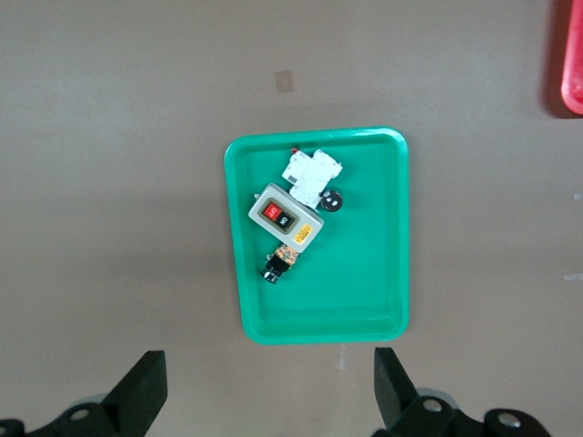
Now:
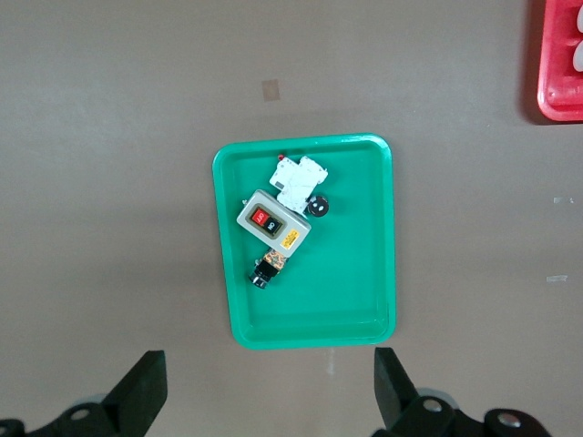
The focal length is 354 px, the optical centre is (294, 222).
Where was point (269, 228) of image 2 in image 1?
[281, 223]
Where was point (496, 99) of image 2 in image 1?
[518, 92]
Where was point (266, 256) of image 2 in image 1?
[278, 251]
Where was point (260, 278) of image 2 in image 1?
[271, 273]
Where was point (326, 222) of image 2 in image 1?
[339, 217]
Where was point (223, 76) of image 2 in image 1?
[236, 66]
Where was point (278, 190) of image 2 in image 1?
[291, 184]
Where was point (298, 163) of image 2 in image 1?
[311, 156]
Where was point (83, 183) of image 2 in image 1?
[93, 175]
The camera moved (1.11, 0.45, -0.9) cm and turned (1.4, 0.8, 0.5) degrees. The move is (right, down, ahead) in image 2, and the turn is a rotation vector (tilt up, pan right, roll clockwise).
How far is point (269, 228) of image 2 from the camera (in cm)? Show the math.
In image 1: (281, 223)
Lens distortion: small
Corrected for the turn = (281, 223) rotated by (-1.4, -0.8, -0.5) degrees = (276, 232)
Parallax in x = 276 - 269 = 7 px, too small to triangulate
Depth ≈ 50.9 cm
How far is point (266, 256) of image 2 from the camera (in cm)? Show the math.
In image 1: (278, 251)
Lens distortion: small
Corrected for the turn = (278, 251) rotated by (-1.4, -0.8, -0.5) degrees = (273, 260)
Parallax in x = 273 - 266 = 7 px, too small to triangulate
Depth ≈ 54.4 cm
